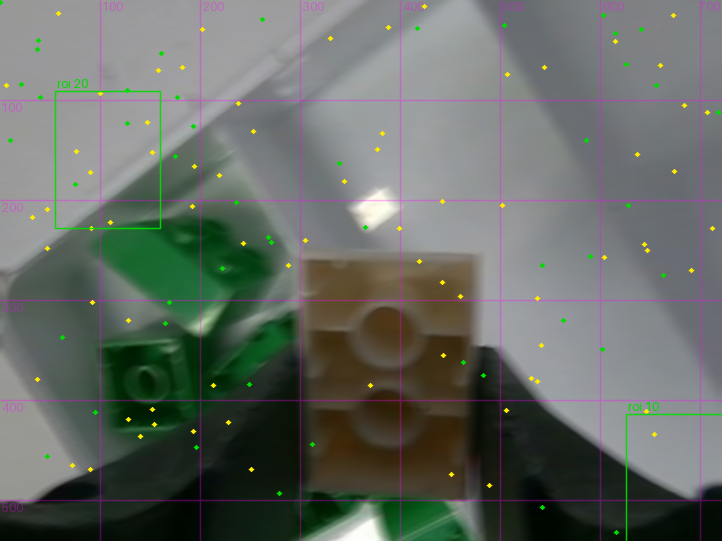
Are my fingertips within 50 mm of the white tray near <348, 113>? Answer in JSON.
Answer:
{"value": false}
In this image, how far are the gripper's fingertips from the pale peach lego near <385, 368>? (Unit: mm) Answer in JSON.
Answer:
{"value_mm": 15}
